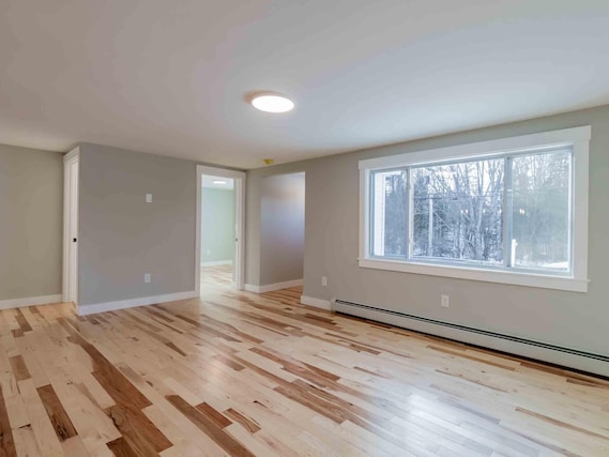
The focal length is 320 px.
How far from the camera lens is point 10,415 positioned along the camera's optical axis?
200 centimetres

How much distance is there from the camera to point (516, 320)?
2.95 m

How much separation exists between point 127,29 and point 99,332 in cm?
313

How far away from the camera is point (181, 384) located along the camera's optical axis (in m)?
2.39

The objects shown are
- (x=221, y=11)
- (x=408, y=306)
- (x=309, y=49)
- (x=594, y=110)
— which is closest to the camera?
(x=221, y=11)

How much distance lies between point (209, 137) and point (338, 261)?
2324mm

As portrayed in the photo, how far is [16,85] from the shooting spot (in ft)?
7.90

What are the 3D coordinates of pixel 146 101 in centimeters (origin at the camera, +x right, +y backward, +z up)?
(-131, -268, 106)

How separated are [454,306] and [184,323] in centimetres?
311

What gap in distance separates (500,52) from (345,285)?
3.18 m

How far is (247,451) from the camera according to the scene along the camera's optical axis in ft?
5.56

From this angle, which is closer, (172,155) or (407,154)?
(407,154)

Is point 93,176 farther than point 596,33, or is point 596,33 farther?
point 93,176

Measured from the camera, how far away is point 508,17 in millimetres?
1518

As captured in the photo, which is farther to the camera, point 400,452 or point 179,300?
point 179,300

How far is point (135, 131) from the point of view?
11.8ft

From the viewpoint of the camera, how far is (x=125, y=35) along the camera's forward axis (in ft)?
5.76

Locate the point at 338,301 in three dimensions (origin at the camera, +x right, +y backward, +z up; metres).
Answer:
(0.48, -4.33, -1.00)

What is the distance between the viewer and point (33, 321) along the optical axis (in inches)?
154

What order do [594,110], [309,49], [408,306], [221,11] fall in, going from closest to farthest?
[221,11], [309,49], [594,110], [408,306]

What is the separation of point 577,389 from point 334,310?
2.65m

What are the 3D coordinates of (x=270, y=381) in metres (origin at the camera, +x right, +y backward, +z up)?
(-0.26, -2.44, -1.18)

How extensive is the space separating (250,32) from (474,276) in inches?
117
